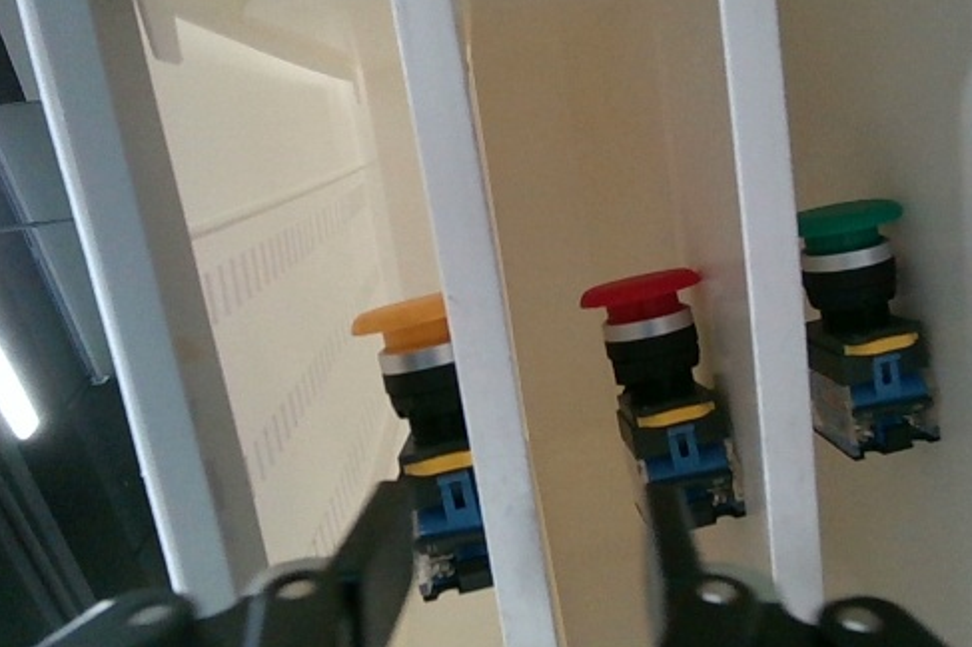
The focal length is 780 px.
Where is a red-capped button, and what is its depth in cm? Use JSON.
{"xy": [649, 294], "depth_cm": 23.9}
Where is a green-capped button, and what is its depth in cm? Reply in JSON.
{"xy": [839, 228], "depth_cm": 24.0}
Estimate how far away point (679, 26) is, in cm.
20.0
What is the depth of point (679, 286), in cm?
24.0
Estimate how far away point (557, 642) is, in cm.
17.9
